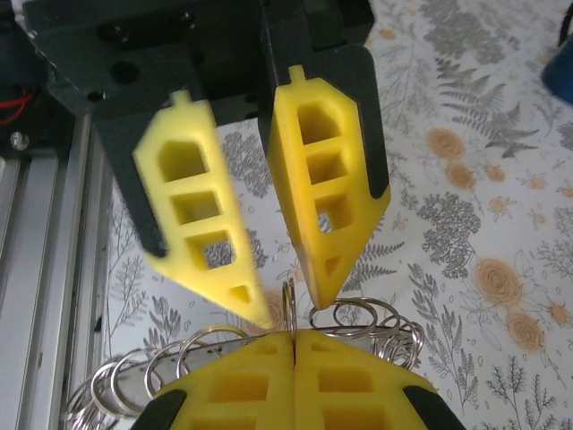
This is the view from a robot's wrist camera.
What's the depth to pixel [235, 286] (centimeters)?
Answer: 9.2 cm.
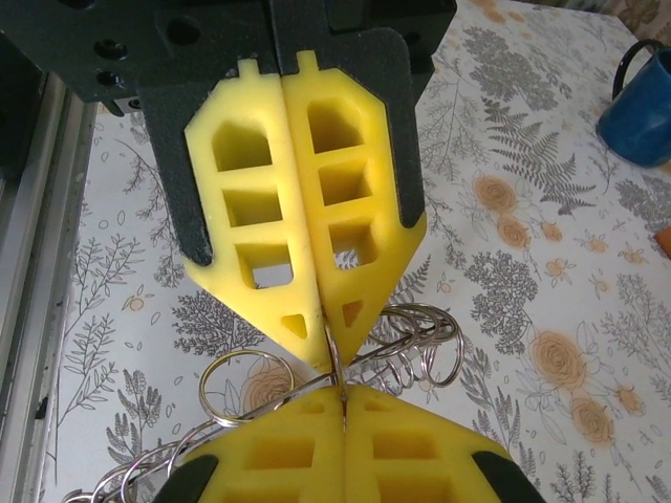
What's the depth to pixel [161, 306] (centimeters)?
Answer: 24.3 cm.
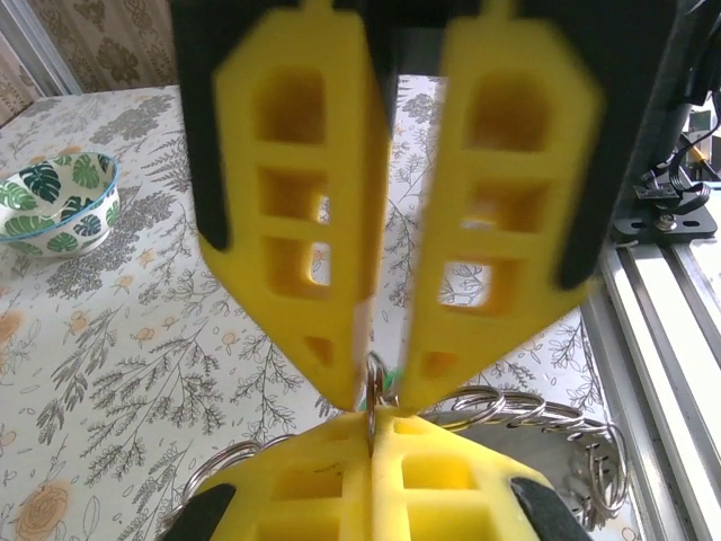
What's the depth to pixel [264, 420] (centimeters)?
Answer: 26.4 cm.
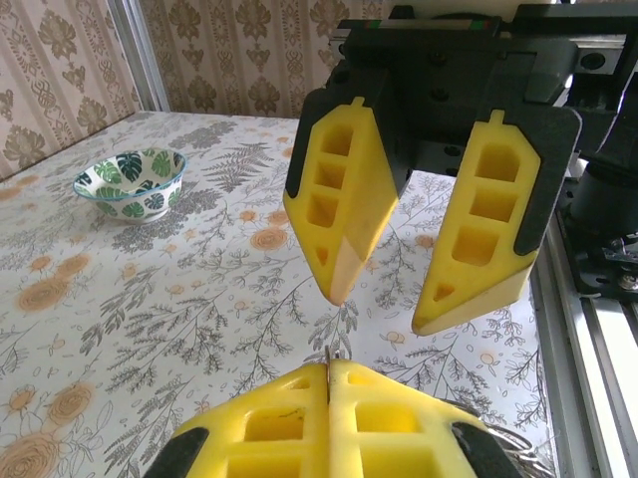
What's the depth to pixel [557, 162] (centimeters)?
Answer: 10.0 cm.
